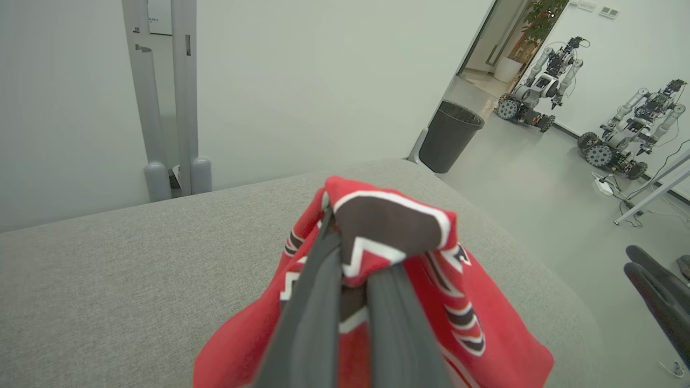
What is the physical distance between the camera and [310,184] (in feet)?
1.53

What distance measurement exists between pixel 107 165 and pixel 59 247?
0.836ft

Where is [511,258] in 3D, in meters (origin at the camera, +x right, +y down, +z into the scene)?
(0.308, 0.134, 0.476)

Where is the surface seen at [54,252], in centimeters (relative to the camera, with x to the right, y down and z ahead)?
(-28.8, 6.7, 24.5)

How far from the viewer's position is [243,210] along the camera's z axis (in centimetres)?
36.6

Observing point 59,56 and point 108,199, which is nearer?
point 59,56

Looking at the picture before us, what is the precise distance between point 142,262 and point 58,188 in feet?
1.25

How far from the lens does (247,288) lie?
273mm

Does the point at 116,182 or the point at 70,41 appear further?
the point at 116,182

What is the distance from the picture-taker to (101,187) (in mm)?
475

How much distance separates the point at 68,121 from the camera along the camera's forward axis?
1.255 feet

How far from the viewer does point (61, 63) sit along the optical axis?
329 millimetres

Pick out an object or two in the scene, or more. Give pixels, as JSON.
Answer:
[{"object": "garment", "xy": [393, 226]}, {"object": "bin", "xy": [450, 135]}]

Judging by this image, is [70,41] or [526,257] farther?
[526,257]

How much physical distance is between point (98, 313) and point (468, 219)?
57.2 cm

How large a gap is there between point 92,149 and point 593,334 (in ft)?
2.81

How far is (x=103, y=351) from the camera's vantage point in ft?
0.64

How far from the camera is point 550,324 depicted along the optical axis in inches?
14.70
